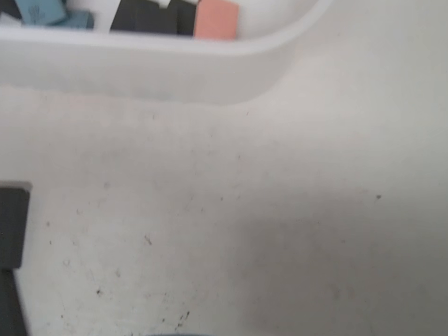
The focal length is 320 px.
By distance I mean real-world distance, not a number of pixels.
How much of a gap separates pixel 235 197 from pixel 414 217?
98 mm

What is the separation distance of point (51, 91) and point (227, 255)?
150 mm

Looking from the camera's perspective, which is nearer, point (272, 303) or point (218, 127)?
point (272, 303)

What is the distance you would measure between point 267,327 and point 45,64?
0.580 ft

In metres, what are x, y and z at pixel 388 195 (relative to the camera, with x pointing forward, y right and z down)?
(0.195, 0.091, 0.016)

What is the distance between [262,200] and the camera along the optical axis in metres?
0.189

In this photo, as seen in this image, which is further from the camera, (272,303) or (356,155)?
(356,155)

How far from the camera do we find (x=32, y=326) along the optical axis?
155 mm

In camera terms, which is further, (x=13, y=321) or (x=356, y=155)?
(x=356, y=155)

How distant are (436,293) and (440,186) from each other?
0.184ft

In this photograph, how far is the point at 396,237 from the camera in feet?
0.617

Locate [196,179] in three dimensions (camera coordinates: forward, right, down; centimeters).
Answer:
(19.0, -1.8, 0.7)

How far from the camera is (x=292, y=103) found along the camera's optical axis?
8.26 inches

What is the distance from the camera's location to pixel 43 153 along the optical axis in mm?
188

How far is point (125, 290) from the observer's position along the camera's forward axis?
0.545ft

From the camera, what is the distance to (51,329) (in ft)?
0.512

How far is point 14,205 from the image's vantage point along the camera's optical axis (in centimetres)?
16.6
